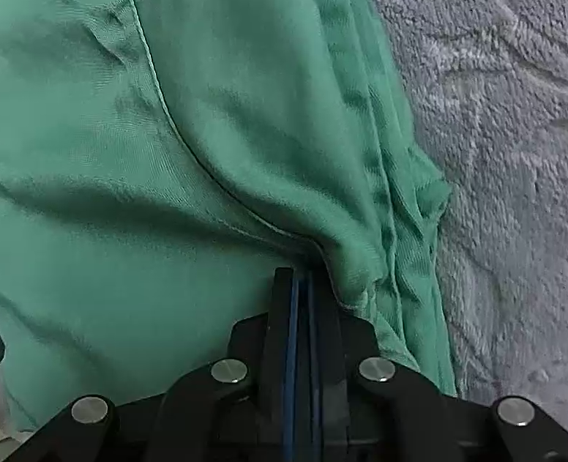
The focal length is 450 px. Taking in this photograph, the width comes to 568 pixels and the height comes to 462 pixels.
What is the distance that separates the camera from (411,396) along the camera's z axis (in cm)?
7.1

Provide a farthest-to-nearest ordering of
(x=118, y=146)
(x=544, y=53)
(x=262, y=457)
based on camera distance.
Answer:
(x=118, y=146)
(x=544, y=53)
(x=262, y=457)

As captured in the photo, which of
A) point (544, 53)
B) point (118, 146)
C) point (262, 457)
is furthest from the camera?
point (118, 146)

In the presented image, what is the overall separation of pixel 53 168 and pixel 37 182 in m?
0.014

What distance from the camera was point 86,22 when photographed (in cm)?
13.9

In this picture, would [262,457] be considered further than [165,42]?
No

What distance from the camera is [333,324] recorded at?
3.78 inches

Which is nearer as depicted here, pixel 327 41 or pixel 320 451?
pixel 320 451

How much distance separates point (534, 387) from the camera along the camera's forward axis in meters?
0.107

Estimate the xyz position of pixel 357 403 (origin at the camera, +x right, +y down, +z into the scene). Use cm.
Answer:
(1.3, 3.1, 7.6)

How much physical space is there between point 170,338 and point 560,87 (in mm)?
135

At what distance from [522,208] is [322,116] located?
0.191ft

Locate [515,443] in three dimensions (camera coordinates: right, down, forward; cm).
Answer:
(3.6, 3.5, 5.9)

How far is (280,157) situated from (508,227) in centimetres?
6.3

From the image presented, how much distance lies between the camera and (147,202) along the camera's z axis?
0.132 m

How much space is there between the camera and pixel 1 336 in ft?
0.678

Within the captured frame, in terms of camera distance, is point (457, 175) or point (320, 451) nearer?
point (320, 451)

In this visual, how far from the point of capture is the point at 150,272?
141mm

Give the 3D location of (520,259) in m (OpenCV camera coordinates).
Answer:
(0.062, 0.009, 0.109)

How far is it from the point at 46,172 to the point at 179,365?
0.089m

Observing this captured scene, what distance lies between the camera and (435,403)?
6.9 cm

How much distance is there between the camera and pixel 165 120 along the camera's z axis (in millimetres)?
126

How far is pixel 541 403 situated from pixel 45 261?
0.186m
